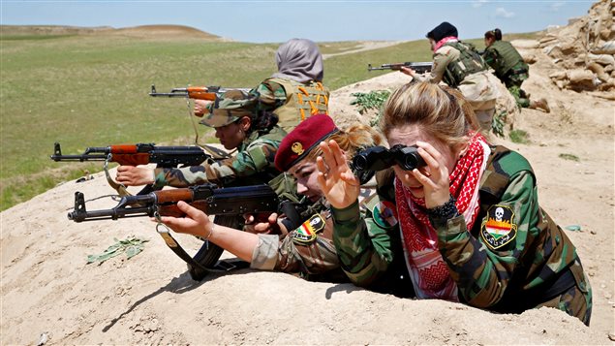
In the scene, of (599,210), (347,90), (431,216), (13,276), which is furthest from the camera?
(347,90)

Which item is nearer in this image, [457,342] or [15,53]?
[457,342]

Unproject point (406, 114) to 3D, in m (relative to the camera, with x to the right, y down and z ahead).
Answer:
(0.39, -0.23, 2.37)

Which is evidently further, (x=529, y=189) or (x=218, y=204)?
(x=218, y=204)

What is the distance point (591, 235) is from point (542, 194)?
4.27 ft

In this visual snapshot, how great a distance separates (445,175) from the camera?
216 cm

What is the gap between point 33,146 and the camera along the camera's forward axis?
1407 cm

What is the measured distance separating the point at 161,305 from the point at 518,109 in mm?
10572

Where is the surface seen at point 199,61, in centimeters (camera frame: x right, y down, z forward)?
(-547, -567, 3041)

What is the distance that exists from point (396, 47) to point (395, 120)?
3436 cm

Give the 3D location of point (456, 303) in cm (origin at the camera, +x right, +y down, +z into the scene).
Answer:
(64, 56, 258)

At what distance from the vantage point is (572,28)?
50.6 ft

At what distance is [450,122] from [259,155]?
7.50 feet

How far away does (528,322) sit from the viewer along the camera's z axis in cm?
243

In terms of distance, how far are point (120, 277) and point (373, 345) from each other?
225cm

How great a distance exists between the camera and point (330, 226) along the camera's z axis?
2.95 meters

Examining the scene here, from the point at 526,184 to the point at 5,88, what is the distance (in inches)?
953

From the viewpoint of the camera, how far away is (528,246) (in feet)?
8.04

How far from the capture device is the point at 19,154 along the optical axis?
13133 millimetres

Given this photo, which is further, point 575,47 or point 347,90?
point 575,47

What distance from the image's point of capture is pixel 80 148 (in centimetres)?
1344

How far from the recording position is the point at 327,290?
9.62 ft

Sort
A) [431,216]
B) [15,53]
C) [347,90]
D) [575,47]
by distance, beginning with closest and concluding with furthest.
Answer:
[431,216]
[347,90]
[575,47]
[15,53]
